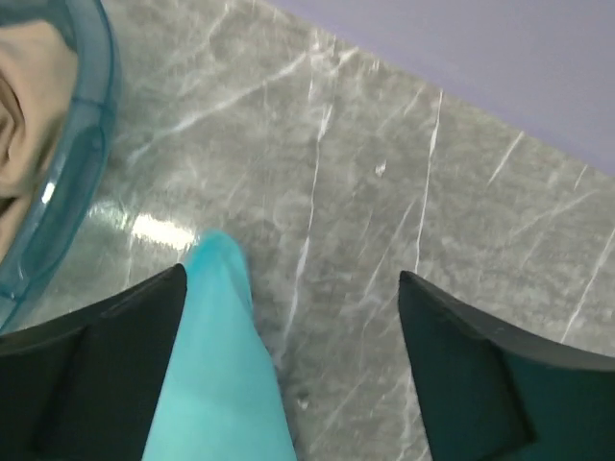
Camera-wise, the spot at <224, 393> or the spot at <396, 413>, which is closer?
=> The spot at <224, 393>.
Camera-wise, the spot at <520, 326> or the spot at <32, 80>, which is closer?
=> The spot at <32, 80>.
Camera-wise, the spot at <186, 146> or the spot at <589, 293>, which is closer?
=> The spot at <186, 146>.
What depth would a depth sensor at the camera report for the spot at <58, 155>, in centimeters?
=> Around 18.1 cm.
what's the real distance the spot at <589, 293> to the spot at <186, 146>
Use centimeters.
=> Around 39.4 cm.
